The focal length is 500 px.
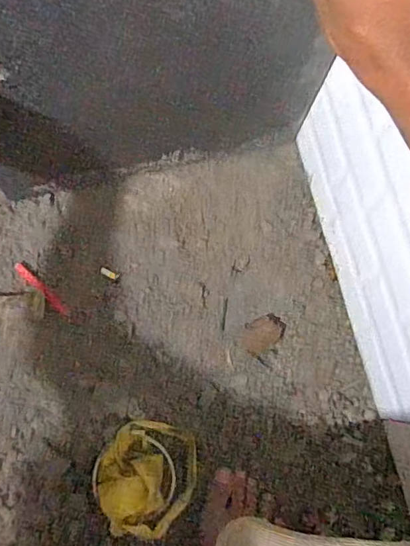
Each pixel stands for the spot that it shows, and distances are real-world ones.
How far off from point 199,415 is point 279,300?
0.183 meters

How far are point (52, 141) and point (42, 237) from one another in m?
0.151

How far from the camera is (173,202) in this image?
2.283 ft

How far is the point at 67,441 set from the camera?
2.036ft

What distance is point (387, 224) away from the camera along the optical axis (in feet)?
1.727

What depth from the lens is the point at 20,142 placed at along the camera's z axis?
56.1cm

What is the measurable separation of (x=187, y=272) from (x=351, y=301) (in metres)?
0.216

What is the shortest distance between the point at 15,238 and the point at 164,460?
0.352 m

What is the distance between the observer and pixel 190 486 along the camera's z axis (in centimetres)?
61.4

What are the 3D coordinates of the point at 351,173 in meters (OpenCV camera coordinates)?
(0.163, -0.111, 0.579)

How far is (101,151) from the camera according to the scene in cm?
60.9

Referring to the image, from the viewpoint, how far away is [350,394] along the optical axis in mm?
658

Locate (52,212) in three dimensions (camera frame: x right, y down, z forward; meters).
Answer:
(-0.210, -0.083, 0.684)

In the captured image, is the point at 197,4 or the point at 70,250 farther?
the point at 70,250

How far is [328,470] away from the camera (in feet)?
2.098

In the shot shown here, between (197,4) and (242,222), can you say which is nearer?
(197,4)

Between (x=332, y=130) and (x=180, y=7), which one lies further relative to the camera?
(x=332, y=130)

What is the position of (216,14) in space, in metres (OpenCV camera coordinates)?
(0.009, -0.216, 0.426)

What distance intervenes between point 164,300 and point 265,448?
0.748 ft

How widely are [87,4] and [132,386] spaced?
0.434 m

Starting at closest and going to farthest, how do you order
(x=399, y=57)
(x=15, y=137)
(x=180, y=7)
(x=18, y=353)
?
(x=399, y=57) < (x=180, y=7) < (x=15, y=137) < (x=18, y=353)

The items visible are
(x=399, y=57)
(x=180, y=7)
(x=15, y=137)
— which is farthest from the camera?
(x=15, y=137)

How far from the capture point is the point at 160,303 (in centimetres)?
66.9
